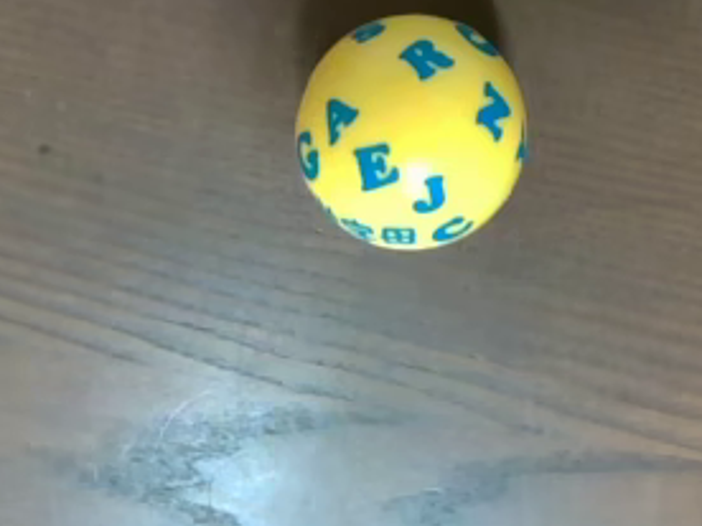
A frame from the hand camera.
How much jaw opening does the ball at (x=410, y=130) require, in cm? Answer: 6.0 cm
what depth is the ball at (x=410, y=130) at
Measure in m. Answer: 0.208 m
